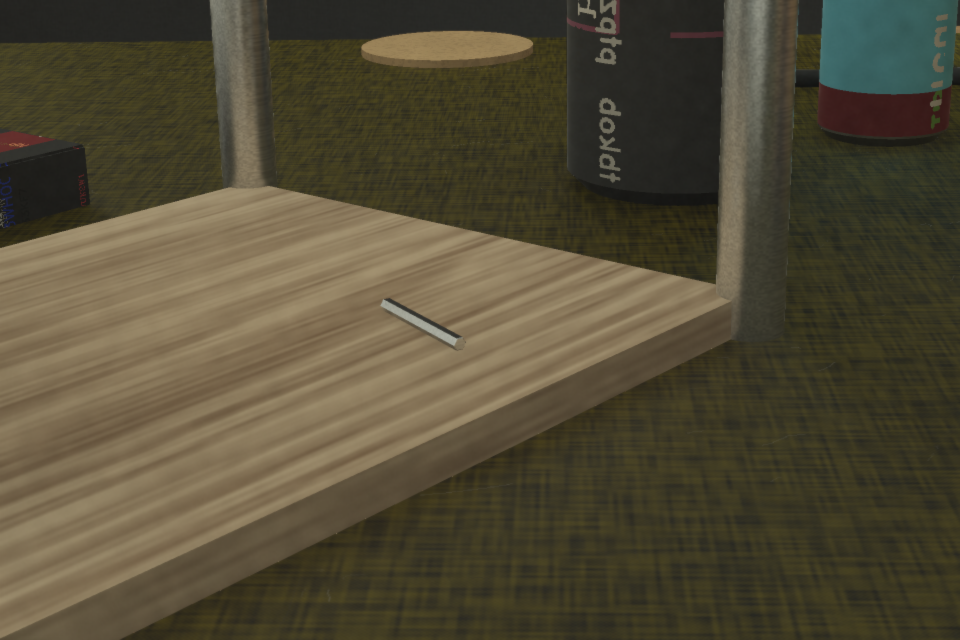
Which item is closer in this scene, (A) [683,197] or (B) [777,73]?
(B) [777,73]

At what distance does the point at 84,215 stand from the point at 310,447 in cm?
25.9

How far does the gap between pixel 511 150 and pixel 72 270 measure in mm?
234

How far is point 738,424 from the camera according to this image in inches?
15.66

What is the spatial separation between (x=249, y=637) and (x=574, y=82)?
0.33 m

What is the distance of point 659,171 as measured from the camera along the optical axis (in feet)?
1.90

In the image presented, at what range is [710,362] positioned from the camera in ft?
1.44

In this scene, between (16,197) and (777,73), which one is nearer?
(777,73)

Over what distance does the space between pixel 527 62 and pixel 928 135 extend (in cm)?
25.7

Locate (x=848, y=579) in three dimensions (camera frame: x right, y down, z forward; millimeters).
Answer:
(72, 51, 323)

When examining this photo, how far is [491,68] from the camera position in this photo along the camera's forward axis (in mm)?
846

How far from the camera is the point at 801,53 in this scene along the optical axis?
2.854 feet

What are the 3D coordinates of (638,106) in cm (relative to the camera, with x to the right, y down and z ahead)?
(5.5, -7.4, 57.3)

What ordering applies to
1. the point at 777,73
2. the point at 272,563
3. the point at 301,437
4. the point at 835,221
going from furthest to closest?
the point at 835,221 > the point at 777,73 > the point at 301,437 > the point at 272,563

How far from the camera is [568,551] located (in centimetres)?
33.7

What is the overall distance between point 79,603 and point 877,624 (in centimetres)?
14.6

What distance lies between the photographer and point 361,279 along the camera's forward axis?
47.5 cm

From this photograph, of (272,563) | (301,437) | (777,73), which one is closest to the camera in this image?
(272,563)

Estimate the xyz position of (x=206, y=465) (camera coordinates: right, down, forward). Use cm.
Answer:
(-5.8, 3.1, 35.3)

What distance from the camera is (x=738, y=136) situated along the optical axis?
43.6cm

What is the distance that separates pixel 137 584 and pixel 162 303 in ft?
0.53

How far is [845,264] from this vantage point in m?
0.52

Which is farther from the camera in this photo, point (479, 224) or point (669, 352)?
point (479, 224)
